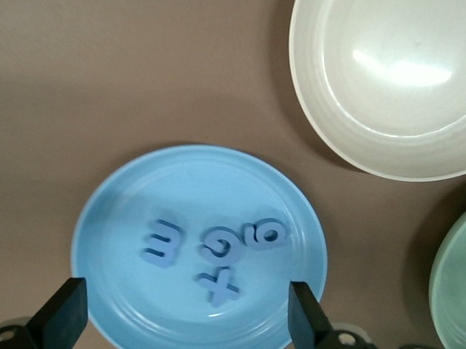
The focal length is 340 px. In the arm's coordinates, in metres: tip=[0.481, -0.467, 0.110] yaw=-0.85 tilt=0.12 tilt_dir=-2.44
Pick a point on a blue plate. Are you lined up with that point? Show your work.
Blue plate: pixel (194, 238)
Going straight down, the gripper lands at: (197, 215)
Offset right in the image: about -0.004 m
Offset up in the image: about -0.021 m
Image right, in the arm's axes = (cos(yaw), sin(yaw)) = (cos(-0.85), sin(-0.85)) = (0.660, -0.751)
Image up, in the arm's axes = (-sin(yaw), cos(yaw)) = (0.751, 0.660)
Move = offset right * image right + offset up * image up = -0.004 * (0.660, -0.751) + (-0.021) * (0.751, 0.660) = (-0.018, -0.011) m
New position = tip + move = (0.481, -0.467) + (-0.018, -0.011) = (0.463, -0.478) m
Length of the move = sqrt((-0.018)^2 + (-0.011)^2) = 0.021 m
Lined up (within 0.02 m)? 0.021 >= 0.02, so no
